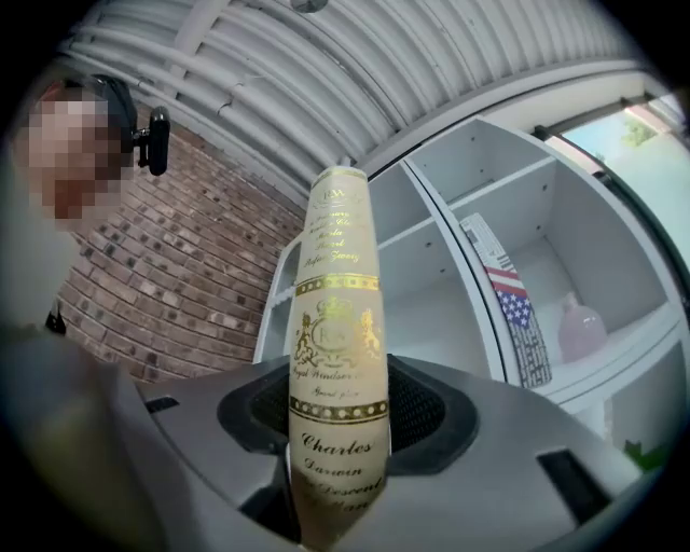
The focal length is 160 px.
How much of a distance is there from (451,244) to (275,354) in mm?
634

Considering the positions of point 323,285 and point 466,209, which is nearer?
point 323,285

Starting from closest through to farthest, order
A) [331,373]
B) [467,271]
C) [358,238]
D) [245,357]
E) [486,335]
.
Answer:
[331,373] → [358,238] → [486,335] → [467,271] → [245,357]

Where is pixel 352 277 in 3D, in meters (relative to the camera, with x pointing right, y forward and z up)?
(0.003, 0.072, -0.001)

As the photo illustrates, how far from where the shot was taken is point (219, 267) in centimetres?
66.2

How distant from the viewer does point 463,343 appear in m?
0.35

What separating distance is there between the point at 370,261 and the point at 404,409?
75 millimetres

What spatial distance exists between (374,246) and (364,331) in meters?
0.05

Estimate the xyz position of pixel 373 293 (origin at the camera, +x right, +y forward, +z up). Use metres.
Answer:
(0.013, 0.075, -0.008)

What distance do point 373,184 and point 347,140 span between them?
103.3cm

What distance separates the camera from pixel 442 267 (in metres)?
0.41

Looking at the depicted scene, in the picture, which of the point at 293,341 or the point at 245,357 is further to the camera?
the point at 245,357

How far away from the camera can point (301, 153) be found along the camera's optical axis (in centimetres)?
98.5

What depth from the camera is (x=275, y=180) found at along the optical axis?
1.10 metres

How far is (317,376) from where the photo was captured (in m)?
0.06

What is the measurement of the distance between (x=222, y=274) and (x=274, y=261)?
312mm

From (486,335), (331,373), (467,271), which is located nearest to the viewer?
(331,373)

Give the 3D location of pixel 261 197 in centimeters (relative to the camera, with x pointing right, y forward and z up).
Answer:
(-59.1, 100.8, 54.8)

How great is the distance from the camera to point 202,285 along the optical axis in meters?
0.58

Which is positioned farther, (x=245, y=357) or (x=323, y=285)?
(x=245, y=357)

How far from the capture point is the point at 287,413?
0.224 ft

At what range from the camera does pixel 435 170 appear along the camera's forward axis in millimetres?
455

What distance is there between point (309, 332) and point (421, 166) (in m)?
0.60
